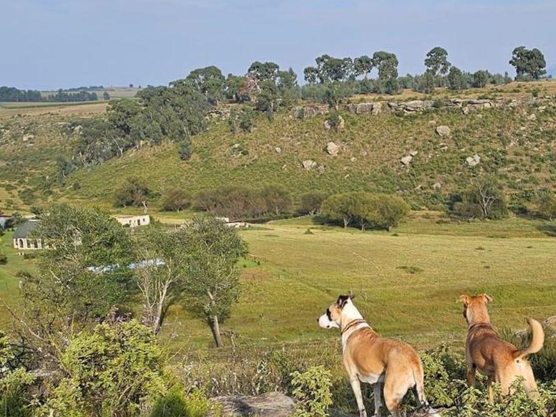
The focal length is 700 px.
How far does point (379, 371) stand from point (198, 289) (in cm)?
4736

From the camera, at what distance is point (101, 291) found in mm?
56743

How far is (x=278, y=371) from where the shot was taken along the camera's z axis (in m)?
13.5

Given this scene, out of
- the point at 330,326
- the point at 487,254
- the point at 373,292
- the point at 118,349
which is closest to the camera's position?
the point at 118,349

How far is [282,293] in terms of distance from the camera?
5898cm

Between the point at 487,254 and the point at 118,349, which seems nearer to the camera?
the point at 118,349

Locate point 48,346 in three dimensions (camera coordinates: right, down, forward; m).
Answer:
(-3.57, 2.24, 11.68)

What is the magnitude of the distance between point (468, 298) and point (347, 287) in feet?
158

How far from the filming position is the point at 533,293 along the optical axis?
4826 centimetres

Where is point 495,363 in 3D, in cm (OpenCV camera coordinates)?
(259, 185, 795)

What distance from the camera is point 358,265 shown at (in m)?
66.3

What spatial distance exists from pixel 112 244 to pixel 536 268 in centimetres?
3633

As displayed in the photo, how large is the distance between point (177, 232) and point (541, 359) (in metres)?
53.1

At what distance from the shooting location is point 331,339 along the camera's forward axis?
42.8 m

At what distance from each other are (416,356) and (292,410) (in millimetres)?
1778

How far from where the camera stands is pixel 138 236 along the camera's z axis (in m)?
63.3

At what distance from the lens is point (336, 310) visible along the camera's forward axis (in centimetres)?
975

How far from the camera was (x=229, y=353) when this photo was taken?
3249 centimetres

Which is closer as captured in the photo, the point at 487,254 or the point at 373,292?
the point at 373,292

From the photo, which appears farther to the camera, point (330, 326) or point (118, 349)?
point (330, 326)

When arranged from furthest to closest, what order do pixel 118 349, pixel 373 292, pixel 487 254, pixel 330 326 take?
pixel 487 254
pixel 373 292
pixel 330 326
pixel 118 349

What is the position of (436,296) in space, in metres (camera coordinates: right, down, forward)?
(11.84, 6.56, 51.03)

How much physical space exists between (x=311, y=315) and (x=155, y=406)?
4577 centimetres
